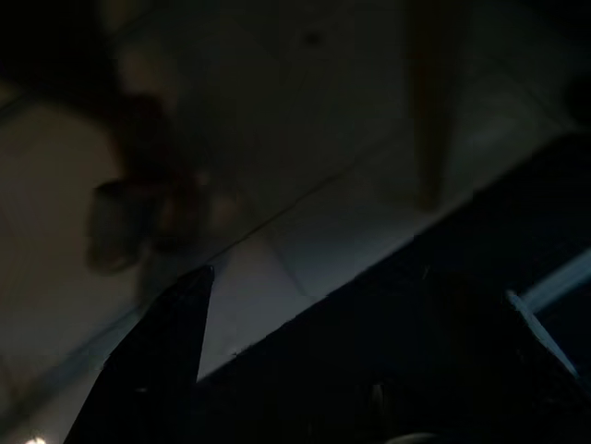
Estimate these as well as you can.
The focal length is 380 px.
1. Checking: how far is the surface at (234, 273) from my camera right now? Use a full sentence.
The depth of the surface at (234, 273) is 0.667 m.
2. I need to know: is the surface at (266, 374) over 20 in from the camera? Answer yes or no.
Yes
